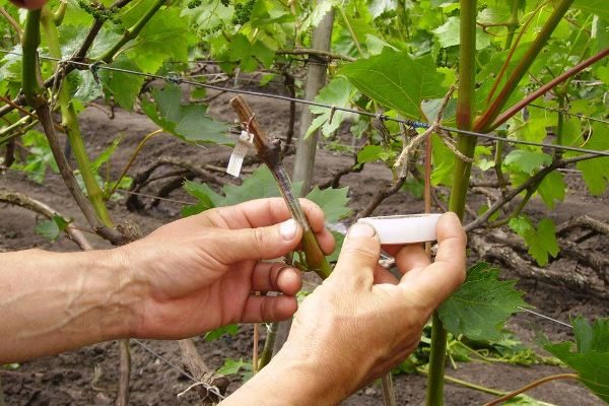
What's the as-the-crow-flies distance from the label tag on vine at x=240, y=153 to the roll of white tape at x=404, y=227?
16.2 centimetres
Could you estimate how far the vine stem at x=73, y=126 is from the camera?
122.3 centimetres
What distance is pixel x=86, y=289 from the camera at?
104.0 centimetres
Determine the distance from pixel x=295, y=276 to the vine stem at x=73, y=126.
36.0 centimetres
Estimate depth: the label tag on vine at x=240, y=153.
95.2 centimetres
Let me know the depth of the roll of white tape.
94.5 centimetres
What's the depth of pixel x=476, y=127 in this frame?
94.9 centimetres
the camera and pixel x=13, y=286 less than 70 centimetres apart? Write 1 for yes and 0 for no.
0
